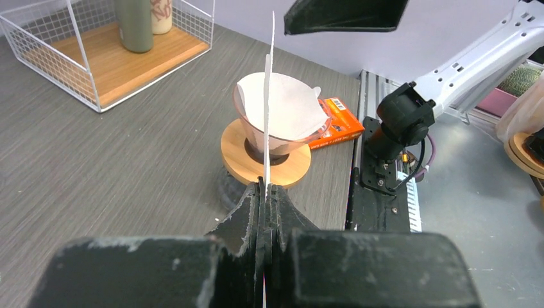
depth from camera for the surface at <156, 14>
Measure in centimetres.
57.8
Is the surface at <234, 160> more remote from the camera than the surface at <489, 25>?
No
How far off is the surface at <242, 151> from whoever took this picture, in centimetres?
34.7
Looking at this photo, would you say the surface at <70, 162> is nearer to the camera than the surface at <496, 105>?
Yes
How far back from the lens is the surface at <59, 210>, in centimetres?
35.1
